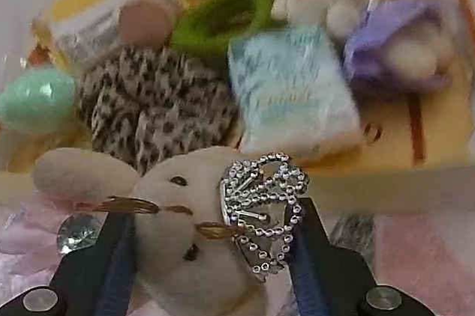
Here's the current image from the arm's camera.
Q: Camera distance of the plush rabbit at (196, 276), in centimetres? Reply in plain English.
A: In camera coordinates, the plush rabbit at (196, 276) has a depth of 10.5 cm.
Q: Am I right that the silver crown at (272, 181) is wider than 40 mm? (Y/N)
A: N
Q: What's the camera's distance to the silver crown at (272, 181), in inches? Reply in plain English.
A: Relative to the camera, the silver crown at (272, 181) sits at a depth of 4.4 in.
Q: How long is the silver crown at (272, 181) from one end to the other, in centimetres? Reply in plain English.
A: The longest visible dimension of the silver crown at (272, 181) is 2.9 cm.
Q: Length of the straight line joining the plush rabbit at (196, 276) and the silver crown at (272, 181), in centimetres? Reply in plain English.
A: Going straight from the plush rabbit at (196, 276) to the silver crown at (272, 181) covers 3.0 cm.
